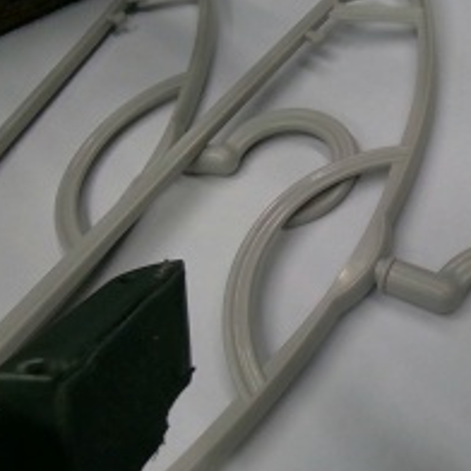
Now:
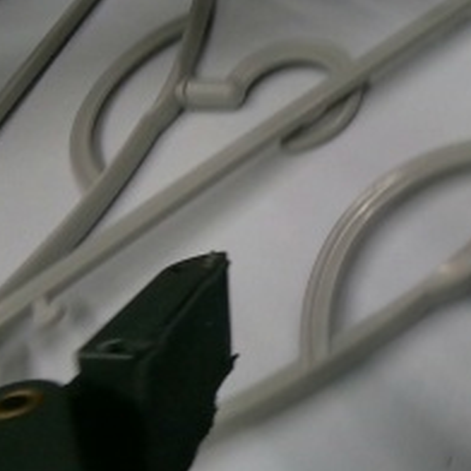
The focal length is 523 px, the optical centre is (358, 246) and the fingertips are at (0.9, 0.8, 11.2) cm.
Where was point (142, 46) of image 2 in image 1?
[137, 104]
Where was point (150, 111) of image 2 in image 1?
[142, 173]
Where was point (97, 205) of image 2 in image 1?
[80, 271]
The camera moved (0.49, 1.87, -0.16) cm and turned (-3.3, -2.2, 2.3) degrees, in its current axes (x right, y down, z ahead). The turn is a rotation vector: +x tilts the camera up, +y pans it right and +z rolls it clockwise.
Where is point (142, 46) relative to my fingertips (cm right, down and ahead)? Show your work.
In image 1: (137, 104)
Lens distortion: small
Without the rotation = (137, 104) rotated by (3.3, 2.2, -2.3) degrees = (151, 82)
Parallax in y = 82 - 46 = 36 px
Pixels from centre = 82 - 246 = -164 px
Depth = (focal length × move down - pixels from centre × move ahead) / parallax = (523 × 1.87 - (-164) × (-0.16)) / 36 = (978.01 - 26.24) / 36 = 951.77 / 36 = 26.4 cm
Right of the camera = (x - centre x) × depth / focal length = (142 - 358) × 26.4 / 523 = -10.9 cm
Down from the camera = (y - centre y) × depth / focal length = (46 - 246) × 26.4 / 523 = -10.1 cm
Offset = (right, down, depth) - fingertips = (-10.9, -10.1, 26.4) - (0.9, 0.8, 11.2) = (-11.8, -10.9, 15.2) cm
Between the fingers? no
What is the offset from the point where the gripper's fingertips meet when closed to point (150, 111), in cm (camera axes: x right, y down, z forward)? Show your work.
In image 1: (142, 173)
Lens distortion: small
Without the rotation = (142, 173) rotated by (3.3, 2.2, -2.3) degrees = (160, 152)
Parallax in y = 152 - 111 = 41 px
Pixels from centre = 152 - 246 = -94 px
Depth = (focal length × move down - pixels from centre × move ahead) / parallax = (523 × 1.87 - (-94) × (-0.16)) / 41 = (978.01 - 15.04) / 41 = 962.97 / 41 = 23.5 cm
Right of the camera = (x - centre x) × depth / focal length = (150 - 358) × 23.5 / 523 = -9.3 cm
Down from the camera = (y - centre y) × depth / focal length = (111 - 246) × 23.5 / 523 = -6.1 cm
Offset = (right, down, depth) - fingertips = (-9.3, -6.1, 23.5) - (0.9, 0.8, 11.2) = (-10.2, -6.9, 12.3) cm
Between the fingers? no
